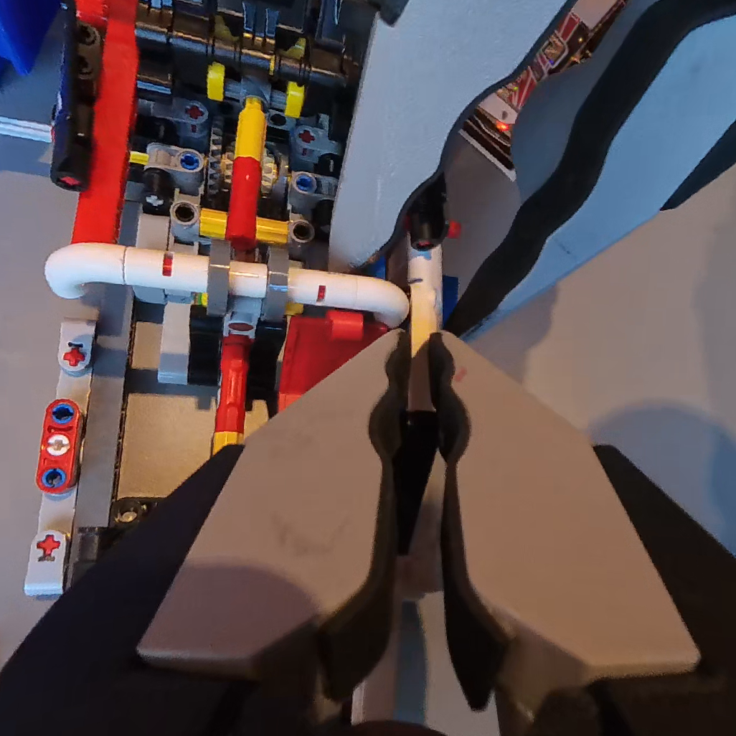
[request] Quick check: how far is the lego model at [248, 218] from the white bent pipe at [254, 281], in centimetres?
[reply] Estimated: 3.0 cm.
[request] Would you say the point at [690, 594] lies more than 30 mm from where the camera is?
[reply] Yes
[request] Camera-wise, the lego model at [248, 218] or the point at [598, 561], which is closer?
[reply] The point at [598, 561] is closest.
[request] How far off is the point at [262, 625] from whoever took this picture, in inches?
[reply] The point at [262, 625] sits about 2.7 in away.
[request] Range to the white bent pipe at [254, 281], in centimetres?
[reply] Close to 12.9 cm.
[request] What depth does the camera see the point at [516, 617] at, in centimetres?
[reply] Somewhere near 6.6 cm.
